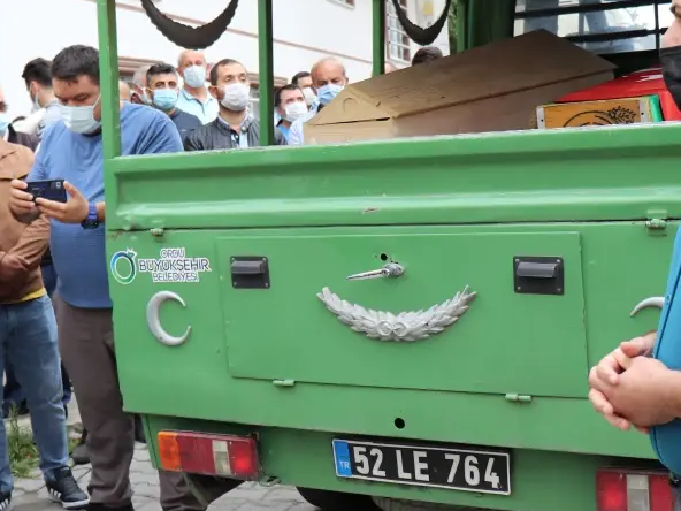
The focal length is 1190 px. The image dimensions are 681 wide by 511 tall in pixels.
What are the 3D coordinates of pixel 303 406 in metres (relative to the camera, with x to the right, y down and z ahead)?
(-0.13, 0.51, 4.00)

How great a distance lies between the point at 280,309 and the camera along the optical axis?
13.0 ft

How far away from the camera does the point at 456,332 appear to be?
145 inches

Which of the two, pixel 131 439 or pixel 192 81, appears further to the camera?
pixel 192 81

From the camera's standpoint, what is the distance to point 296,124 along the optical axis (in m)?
7.70

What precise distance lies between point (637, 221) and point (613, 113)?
68cm

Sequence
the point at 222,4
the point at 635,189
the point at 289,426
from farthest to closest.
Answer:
the point at 222,4 → the point at 289,426 → the point at 635,189

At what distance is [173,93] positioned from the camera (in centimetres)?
716

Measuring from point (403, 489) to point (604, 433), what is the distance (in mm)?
743

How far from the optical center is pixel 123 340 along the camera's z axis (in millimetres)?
4314

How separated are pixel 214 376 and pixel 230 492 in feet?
5.33

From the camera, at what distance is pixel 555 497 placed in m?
3.74

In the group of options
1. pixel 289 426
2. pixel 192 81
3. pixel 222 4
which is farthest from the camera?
pixel 222 4

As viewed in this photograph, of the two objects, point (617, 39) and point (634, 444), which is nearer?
point (634, 444)

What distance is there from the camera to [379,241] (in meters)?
3.77

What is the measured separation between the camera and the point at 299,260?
12.8 ft

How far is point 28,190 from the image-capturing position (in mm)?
4703

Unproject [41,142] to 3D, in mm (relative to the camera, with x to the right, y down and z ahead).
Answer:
(-1292, -490, 5082)

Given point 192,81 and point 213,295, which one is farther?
point 192,81

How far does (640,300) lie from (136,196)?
1866 mm

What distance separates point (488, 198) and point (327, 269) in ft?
1.93

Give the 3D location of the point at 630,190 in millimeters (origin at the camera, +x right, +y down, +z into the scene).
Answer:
(827, -186, 3428)

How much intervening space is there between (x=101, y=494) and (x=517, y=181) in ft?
8.10
